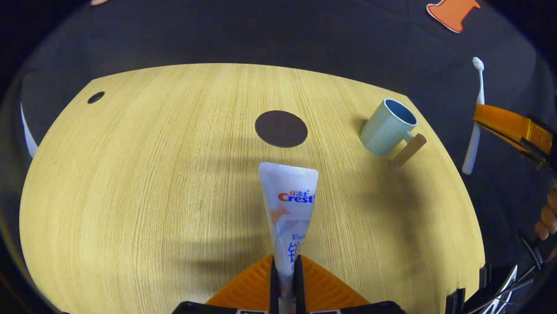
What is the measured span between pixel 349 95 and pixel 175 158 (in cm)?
54.1

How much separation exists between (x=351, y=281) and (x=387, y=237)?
115mm

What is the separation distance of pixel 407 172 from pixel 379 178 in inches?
4.15

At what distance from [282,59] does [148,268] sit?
2.400 ft

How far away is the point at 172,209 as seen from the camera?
0.832ft

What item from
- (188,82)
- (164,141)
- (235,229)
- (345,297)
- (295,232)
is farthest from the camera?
(188,82)

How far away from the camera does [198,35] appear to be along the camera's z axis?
0.48 m

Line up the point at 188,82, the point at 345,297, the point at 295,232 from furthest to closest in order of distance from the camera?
the point at 188,82
the point at 295,232
the point at 345,297

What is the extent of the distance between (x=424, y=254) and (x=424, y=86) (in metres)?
0.80

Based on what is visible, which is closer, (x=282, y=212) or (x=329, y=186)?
(x=282, y=212)

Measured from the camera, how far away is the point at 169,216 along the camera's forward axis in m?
0.24

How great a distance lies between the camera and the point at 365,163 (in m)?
0.38

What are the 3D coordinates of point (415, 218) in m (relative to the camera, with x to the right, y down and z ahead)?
(0.283, 0.136, 0.313)

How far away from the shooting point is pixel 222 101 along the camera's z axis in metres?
0.45

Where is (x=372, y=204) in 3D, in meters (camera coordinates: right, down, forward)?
(0.172, 0.096, 0.317)

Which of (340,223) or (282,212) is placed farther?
(340,223)

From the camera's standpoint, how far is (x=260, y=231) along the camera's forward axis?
0.846 ft

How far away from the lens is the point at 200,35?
480 millimetres

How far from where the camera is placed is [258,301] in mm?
76

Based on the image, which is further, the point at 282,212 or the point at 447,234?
the point at 447,234

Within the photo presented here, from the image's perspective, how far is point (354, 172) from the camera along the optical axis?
1.182 ft

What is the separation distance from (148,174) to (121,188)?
0.198ft

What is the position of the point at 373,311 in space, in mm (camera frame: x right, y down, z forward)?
(44, 79, 54)
